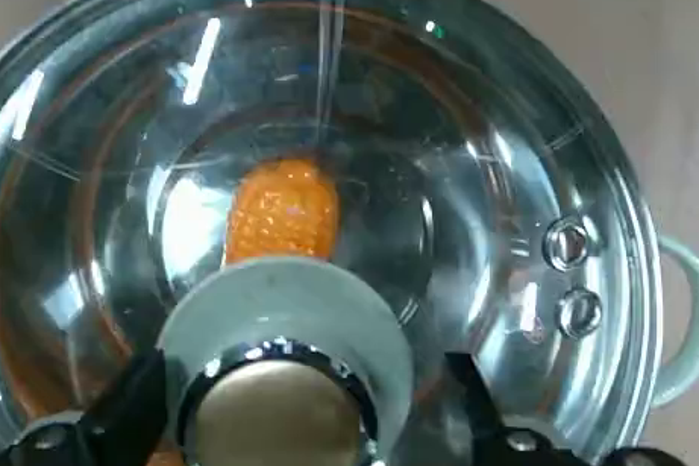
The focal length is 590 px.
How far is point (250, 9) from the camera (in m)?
0.187
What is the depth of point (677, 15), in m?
0.308
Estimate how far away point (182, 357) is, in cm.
13.5
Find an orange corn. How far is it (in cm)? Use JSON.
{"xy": [285, 202], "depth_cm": 21.0}
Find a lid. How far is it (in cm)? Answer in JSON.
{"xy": [232, 66], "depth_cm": 20.3}
